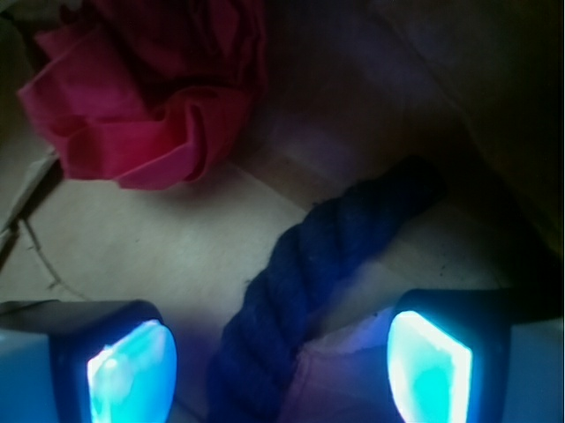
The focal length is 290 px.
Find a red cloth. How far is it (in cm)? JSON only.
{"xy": [151, 98], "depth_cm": 5.7}
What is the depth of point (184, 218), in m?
0.09
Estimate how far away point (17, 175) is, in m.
0.10
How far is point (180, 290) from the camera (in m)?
0.09
